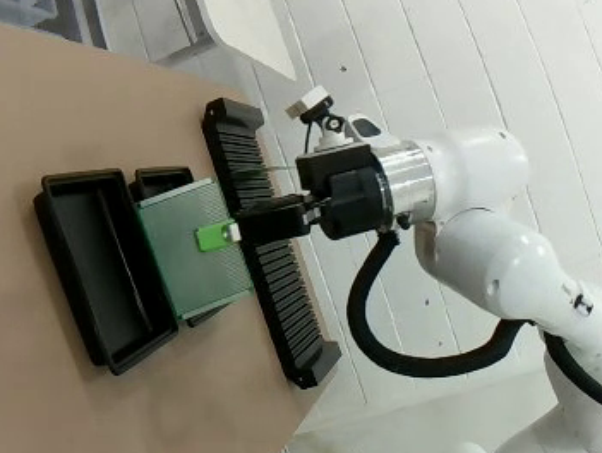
### Estimate the real-world distance between the white boarded wall seen at (559,36) and the point at (150,409).
6.3 ft

### Which one is more distant from the lens: the point at (421,414) or the point at (150,352)?
the point at (421,414)

### What's the z-distance of the white boarded wall seen at (559,36) from the camera?
6.4 ft

### What is the depth value of the point at (517,381)?
6.5 ft

### how far apart the point at (421,381) and the point at (517,381)
1.1 ft

